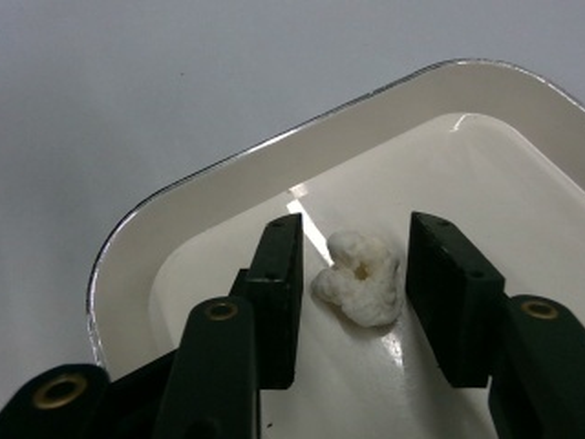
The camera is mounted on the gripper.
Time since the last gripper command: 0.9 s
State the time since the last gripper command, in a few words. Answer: 0.9 s
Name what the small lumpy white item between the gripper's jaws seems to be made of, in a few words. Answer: Popped corn, it seems
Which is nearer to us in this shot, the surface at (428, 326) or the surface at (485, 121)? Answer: the surface at (428, 326)
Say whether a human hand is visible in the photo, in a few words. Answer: No, none is visible.
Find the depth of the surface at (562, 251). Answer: 10.9 centimetres
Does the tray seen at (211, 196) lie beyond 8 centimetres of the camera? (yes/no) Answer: yes
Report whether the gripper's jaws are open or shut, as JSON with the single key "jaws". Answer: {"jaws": "open"}
